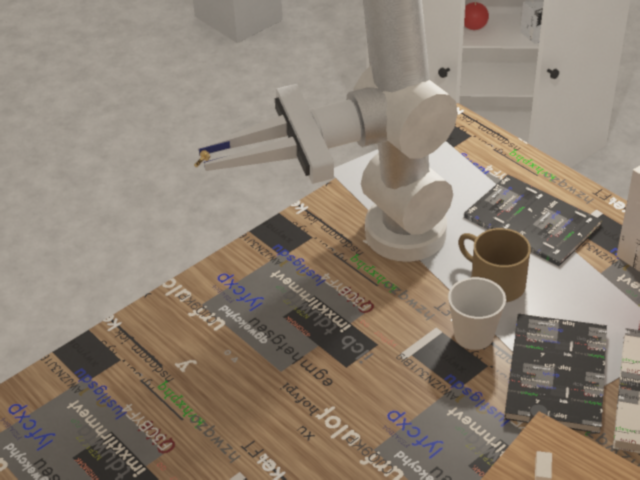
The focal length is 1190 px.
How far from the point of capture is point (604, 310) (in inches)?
69.96

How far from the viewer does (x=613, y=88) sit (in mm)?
3265

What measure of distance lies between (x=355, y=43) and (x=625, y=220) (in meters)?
2.146

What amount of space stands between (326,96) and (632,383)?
2122 millimetres

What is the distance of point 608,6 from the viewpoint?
302.9 centimetres

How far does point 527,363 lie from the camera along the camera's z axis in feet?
5.534

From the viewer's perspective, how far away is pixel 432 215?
6.007ft

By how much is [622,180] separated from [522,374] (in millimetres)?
1754

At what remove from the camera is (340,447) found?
5.282 feet

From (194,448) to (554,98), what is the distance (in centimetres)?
178.8

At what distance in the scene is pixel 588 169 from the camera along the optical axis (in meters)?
3.338

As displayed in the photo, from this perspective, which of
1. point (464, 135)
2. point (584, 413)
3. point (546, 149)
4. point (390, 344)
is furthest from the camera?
point (546, 149)

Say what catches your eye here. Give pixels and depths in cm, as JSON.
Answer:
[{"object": "book", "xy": [558, 371], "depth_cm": 167.4}]

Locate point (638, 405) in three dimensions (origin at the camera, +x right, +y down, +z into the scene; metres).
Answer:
(0.434, 0.225, 1.620)

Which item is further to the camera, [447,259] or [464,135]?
[464,135]

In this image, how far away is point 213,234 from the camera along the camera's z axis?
3.192m

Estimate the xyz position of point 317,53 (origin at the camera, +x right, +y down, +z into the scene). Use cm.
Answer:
(-0.8, -59.6, 380.1)

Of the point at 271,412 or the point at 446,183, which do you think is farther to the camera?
the point at 446,183
